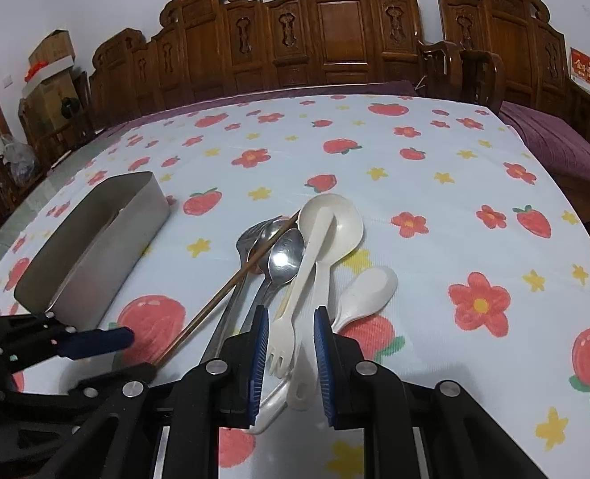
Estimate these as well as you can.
Is the white plastic fork @ column 283, row 348 nearer the camera than the spot at pixel column 473, row 153 is?
=> Yes.
i need the depth for the spot at pixel column 287, row 439
No need to be exact.
=> The spot at pixel column 287, row 439 sits 13cm from the camera.
Please report the distance between the lens and the spot at pixel column 238, row 304. No need to be exact.
=> The estimated depth of the spot at pixel column 238, row 304 from the camera is 20cm.
So how far away from us is the spot at pixel column 76, row 354 in this picture? No need to be exact.
=> From the viewpoint of this photo, the spot at pixel column 76, row 354 is 13cm away.
